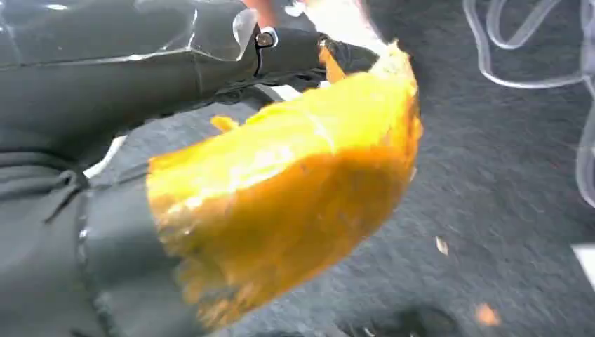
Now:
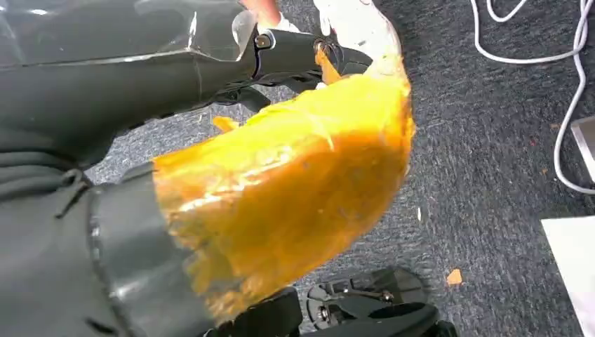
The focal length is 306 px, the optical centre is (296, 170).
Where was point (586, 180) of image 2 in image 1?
out of view
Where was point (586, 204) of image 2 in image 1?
out of view
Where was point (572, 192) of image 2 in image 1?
out of view
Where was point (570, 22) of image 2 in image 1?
out of view
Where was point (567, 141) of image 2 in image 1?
out of view
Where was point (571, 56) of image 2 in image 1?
out of view
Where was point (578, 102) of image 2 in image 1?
out of view
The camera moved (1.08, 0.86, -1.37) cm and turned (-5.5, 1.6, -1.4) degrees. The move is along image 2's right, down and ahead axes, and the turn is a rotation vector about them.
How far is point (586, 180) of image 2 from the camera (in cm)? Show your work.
Match in image 1: out of view, so can't triangulate
Depth by eye ≈ 51.5 cm
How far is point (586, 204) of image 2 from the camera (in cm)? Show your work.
Match in image 1: out of view, so can't triangulate
Depth by eye ≈ 50.8 cm
